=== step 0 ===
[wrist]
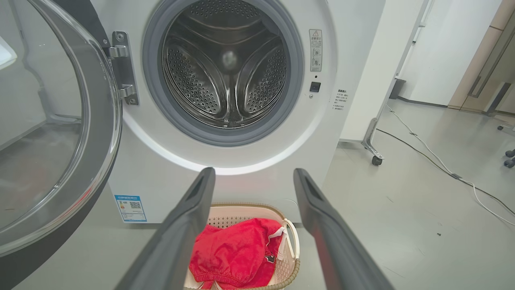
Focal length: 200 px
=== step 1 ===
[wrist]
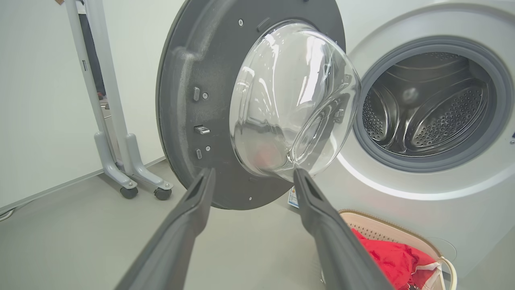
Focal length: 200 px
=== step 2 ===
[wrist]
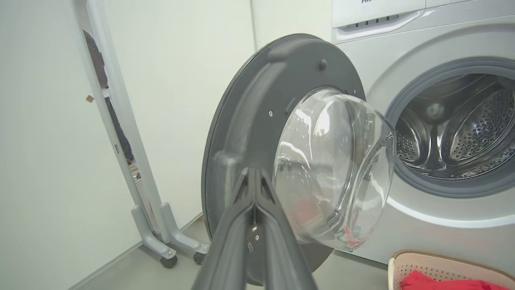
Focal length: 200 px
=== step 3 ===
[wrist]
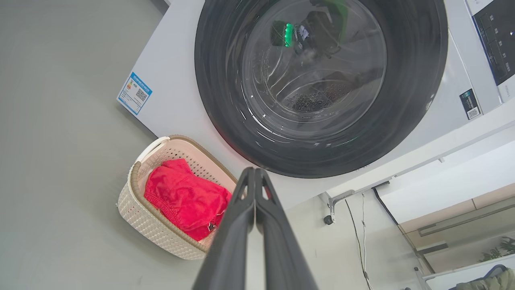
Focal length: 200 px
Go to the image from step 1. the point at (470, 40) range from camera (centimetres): 38.1
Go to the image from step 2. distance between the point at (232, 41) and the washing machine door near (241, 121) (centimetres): 96.1
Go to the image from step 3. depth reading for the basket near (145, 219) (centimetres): 36.4
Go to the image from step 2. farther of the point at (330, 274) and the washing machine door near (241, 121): point at (330, 274)
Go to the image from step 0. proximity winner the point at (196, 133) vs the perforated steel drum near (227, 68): point at (196, 133)
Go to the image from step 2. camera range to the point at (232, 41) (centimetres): 100.5
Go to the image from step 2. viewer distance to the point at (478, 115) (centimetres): 62.8
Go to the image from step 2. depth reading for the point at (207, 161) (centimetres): 22.7
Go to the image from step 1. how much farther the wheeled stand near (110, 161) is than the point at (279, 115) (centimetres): 51.2
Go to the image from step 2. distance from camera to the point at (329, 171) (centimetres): 28.1
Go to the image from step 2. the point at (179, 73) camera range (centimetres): 78.9
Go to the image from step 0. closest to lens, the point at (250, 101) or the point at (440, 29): point at (250, 101)
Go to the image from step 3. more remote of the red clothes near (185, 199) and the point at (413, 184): point at (413, 184)
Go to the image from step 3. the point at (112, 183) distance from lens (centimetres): 44.4
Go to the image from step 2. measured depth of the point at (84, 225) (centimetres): 66.2
